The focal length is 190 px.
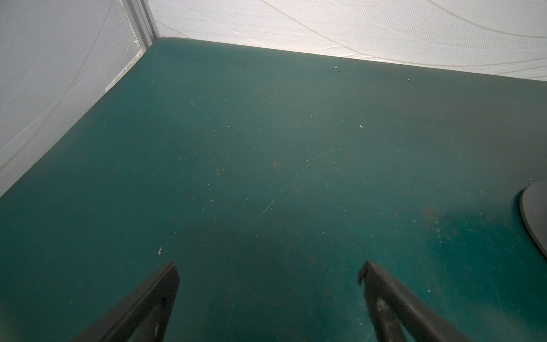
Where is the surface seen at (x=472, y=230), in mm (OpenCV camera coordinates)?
(185, 57, 175)

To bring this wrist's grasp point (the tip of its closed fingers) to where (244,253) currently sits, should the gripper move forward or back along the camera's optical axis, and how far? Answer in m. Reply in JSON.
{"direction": "forward", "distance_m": 0.060}

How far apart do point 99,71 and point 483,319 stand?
52.1cm

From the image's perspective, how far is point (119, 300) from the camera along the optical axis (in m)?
0.133

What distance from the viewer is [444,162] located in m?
0.222

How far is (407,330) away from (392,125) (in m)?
0.243

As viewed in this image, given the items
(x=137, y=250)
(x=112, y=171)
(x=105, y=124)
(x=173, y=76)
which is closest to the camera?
(x=137, y=250)

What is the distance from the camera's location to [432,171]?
213 mm

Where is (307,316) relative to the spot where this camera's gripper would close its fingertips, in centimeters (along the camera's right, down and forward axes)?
(2.6, 4.8, 3.8)

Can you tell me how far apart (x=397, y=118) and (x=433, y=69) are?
182 mm

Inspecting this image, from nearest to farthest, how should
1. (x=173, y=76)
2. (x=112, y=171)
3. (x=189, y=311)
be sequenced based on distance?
1. (x=189, y=311)
2. (x=112, y=171)
3. (x=173, y=76)

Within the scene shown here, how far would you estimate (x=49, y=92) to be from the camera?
247mm

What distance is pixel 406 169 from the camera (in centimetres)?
21.4

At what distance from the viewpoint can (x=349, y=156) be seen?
22.0 cm

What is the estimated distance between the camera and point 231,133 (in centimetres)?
23.3

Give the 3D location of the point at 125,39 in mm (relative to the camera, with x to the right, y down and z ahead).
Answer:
(-261, -211, 344)

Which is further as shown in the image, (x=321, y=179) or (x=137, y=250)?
(x=321, y=179)

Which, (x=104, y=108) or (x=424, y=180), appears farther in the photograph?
(x=104, y=108)

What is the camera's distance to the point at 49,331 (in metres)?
0.123

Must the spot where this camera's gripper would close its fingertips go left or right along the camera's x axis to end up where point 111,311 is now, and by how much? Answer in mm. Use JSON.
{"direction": "left", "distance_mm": 54}

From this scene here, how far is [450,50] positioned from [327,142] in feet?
1.084

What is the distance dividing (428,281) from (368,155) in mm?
120

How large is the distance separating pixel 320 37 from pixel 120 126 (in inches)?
13.73

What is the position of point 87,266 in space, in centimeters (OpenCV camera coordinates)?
(-13.8, 7.2, 14.5)

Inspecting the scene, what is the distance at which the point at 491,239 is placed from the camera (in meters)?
0.171

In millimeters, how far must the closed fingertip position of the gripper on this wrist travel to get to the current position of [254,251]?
65

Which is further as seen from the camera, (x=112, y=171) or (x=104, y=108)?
(x=104, y=108)
